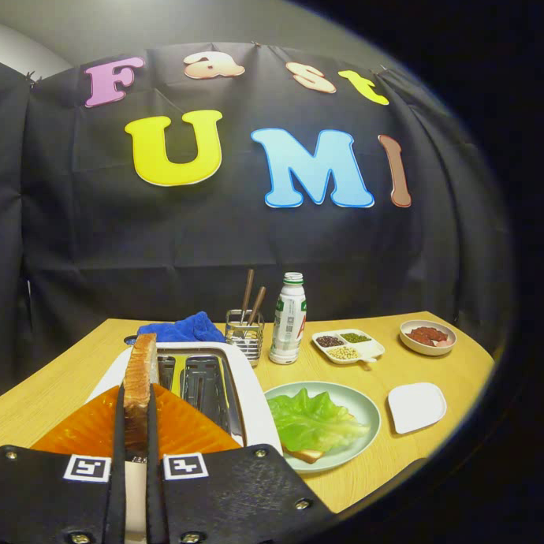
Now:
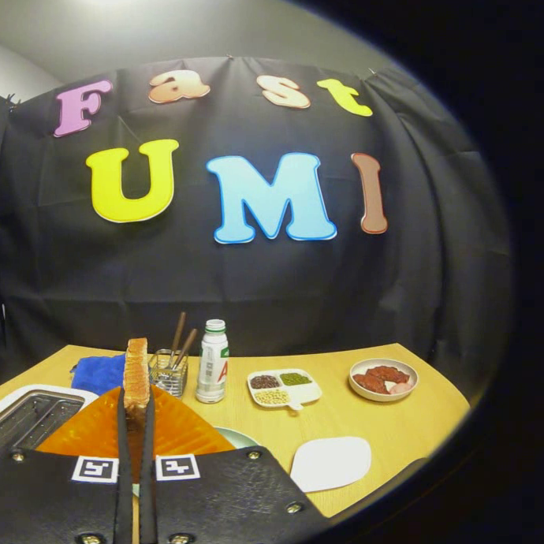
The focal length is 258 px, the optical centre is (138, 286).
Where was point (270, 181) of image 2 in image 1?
[311, 153]
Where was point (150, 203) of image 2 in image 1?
[199, 167]
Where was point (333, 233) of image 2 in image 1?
[371, 202]
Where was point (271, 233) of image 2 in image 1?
[318, 199]
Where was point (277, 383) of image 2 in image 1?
[342, 341]
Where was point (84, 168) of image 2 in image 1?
[123, 135]
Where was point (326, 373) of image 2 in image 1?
[377, 333]
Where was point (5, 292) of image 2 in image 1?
[32, 266]
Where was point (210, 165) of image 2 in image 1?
[254, 135]
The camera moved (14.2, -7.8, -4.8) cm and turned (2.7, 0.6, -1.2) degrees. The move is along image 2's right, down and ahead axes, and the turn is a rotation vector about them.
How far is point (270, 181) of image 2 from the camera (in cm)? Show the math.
Same point in image 1: (311, 153)
Lens distortion: too large to triangulate
Depth by eye ~ 61.4 cm
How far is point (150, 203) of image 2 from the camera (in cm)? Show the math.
Same point in image 1: (199, 167)
Lens distortion: too large to triangulate
Depth by eye ~ 74.6 cm
